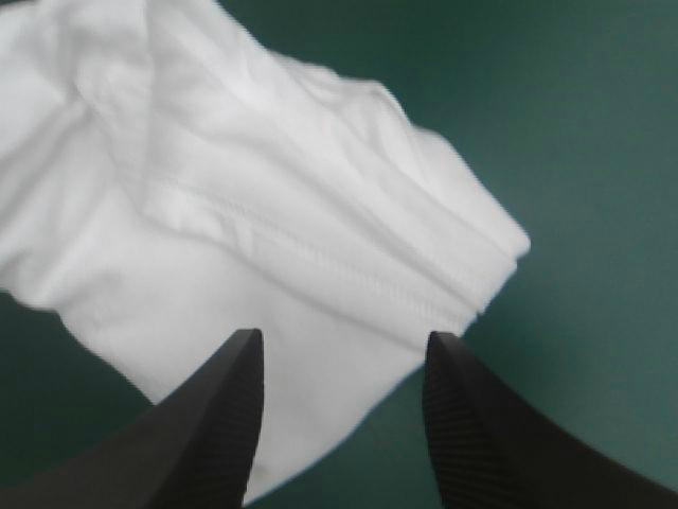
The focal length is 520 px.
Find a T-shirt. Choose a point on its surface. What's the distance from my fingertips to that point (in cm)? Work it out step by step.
Where the fingertips would meet: at (343, 367), depth ≈ 12.2 cm
T-shirt: at (245, 223), depth ≈ 21.8 cm
Forward = object depth - fingertip depth = 21.8 - 12.2 = 9.6 cm
Right of the fingertips ≈ -4.0 cm
Down from the fingertips ≈ -3.5 cm
Total distance = sqrt(forward^2 + right^2 + down^2) = sqrt(9.6^2 + (-4.0)^2 + (-3.5)^2) = 11.0 cm
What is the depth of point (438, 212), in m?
0.201
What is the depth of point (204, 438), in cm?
7.6
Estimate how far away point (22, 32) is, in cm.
24.6
